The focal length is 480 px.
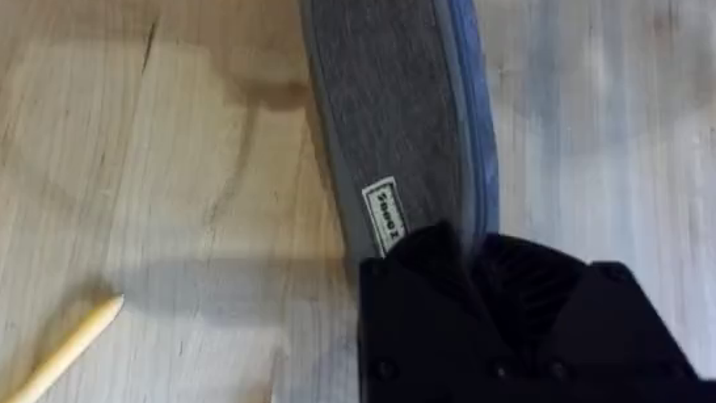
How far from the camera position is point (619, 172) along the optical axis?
310mm

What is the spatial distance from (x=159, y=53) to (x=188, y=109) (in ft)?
0.126

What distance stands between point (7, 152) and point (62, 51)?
64 mm

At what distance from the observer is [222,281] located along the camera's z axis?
25.0 cm

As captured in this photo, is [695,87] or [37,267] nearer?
[37,267]

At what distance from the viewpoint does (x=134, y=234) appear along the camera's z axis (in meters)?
0.248

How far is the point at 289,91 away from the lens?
0.929 feet

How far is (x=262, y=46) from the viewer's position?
28.7cm

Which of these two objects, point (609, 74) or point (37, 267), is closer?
point (37, 267)

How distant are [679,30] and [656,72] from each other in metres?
0.042

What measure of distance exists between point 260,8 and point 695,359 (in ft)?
1.108

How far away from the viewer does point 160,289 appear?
0.800 ft

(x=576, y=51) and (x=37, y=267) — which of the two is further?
(x=576, y=51)

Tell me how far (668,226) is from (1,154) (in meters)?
0.390

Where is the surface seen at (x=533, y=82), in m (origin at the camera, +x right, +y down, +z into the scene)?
(0.113, -0.077, 0.315)

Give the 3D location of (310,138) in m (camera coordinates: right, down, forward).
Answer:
(-0.028, -0.036, 0.278)

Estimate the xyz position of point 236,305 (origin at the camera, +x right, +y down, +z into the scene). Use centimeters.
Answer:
(-6.4, 5.4, 24.8)

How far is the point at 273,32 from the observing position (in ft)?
0.954

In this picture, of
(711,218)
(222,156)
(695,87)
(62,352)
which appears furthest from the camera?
(695,87)

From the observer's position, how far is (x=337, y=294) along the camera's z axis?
10.19 inches

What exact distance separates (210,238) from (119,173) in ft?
0.196

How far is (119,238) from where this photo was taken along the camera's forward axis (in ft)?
0.809

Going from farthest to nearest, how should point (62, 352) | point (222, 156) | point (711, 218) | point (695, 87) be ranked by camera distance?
point (695, 87) → point (711, 218) → point (222, 156) → point (62, 352)
